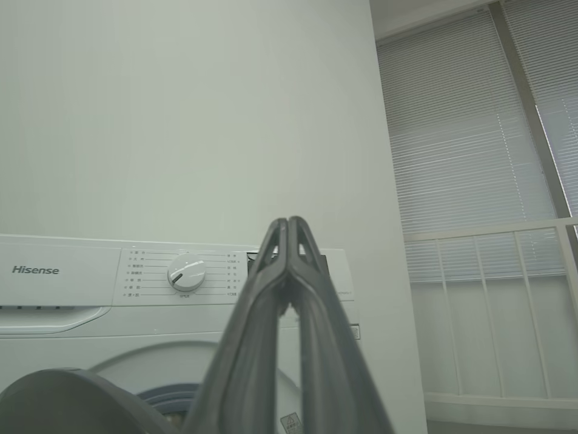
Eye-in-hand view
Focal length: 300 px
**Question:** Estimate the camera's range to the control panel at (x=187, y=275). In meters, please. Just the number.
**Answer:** 0.465

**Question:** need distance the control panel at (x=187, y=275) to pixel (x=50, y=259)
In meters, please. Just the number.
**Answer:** 0.182

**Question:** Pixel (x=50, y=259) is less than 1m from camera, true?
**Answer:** yes

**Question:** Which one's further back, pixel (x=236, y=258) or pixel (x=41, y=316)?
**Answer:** pixel (x=236, y=258)

